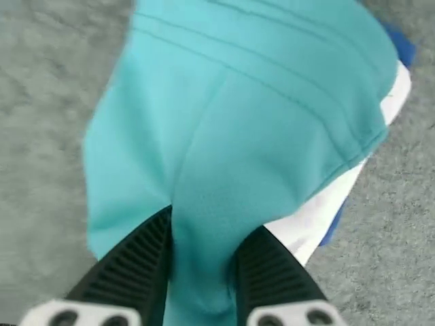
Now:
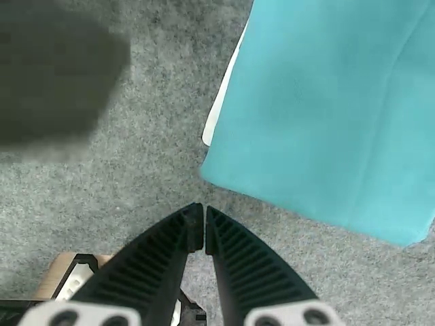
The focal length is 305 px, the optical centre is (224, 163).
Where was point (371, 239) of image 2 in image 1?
hidden
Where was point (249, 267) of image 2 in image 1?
on the gripper
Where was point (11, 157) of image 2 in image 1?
out of view
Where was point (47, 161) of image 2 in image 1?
out of view
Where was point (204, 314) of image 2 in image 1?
out of view
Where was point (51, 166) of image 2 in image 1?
out of view
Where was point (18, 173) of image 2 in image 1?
out of view
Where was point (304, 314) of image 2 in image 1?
on the gripper
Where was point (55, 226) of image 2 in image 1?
out of view
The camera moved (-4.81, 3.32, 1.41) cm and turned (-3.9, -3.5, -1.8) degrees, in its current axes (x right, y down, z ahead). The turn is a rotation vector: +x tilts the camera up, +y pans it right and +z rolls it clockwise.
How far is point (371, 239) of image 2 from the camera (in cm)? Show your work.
Match in image 1: hidden, so can't triangulate
Depth by eye ≈ 26.3 cm
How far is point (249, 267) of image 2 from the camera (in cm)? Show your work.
Match in image 1: it moves with the camera, so can't triangulate
Depth by eye ≈ 9.5 cm
